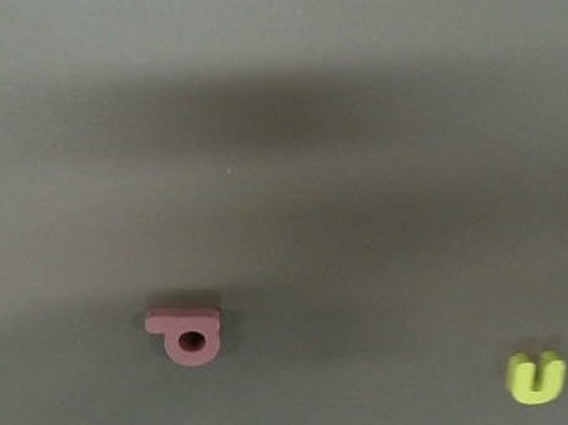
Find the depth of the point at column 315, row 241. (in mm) 275 mm
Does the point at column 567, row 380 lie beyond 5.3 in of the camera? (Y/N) Y
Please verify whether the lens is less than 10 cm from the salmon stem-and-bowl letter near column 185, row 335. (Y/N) N
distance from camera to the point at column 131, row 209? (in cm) 26.0 cm
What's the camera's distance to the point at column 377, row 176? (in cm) 27.0 cm
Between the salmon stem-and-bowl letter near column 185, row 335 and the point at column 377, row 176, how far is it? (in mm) 107 mm
